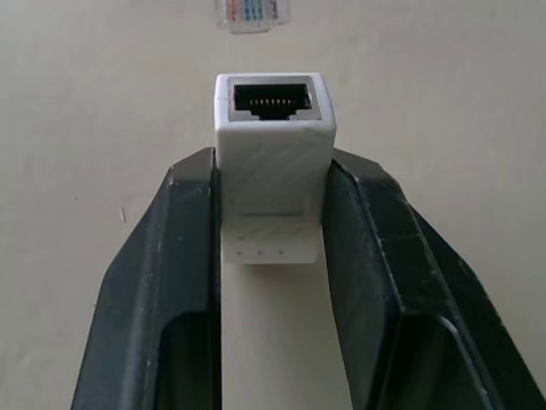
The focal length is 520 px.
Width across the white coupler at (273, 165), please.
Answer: 1.9 centimetres
